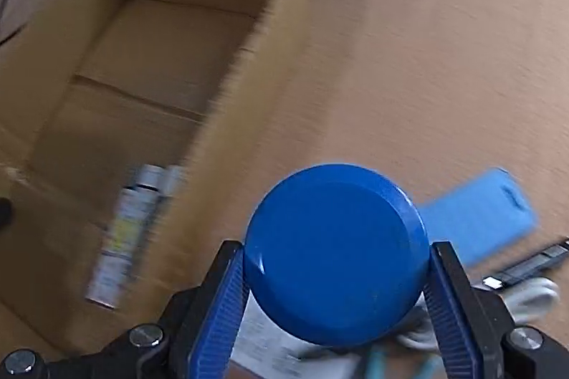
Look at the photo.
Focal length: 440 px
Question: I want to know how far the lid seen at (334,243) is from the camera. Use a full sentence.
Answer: In this image, the depth of the lid seen at (334,243) is roughly 11.4 centimetres.

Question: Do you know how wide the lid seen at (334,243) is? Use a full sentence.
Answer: The physical width of the lid seen at (334,243) comes out to 4.9 centimetres.

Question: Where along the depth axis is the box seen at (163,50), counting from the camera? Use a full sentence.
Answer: The distance from the camera to the box seen at (163,50) is 28.2 centimetres.

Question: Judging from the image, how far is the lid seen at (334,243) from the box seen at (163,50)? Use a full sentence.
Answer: Measured in 3D, the distance from the lid seen at (334,243) to the box seen at (163,50) is 22.3 centimetres.

